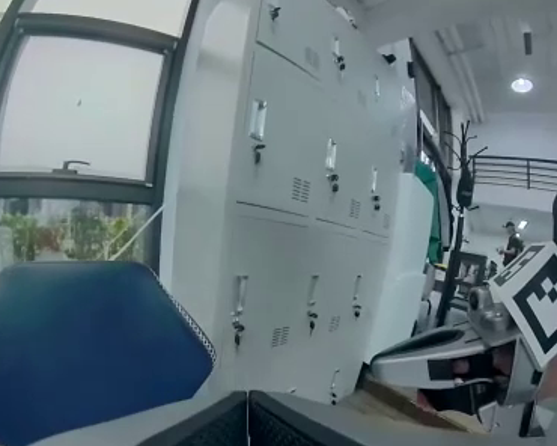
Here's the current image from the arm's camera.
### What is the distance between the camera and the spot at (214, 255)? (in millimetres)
550 mm

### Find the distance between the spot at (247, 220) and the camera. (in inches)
22.8 in

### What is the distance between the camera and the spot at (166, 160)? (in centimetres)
111.0 cm

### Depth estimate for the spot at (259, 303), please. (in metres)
0.608 m

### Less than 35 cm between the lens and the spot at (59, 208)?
no

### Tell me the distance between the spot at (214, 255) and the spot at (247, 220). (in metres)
0.121 m

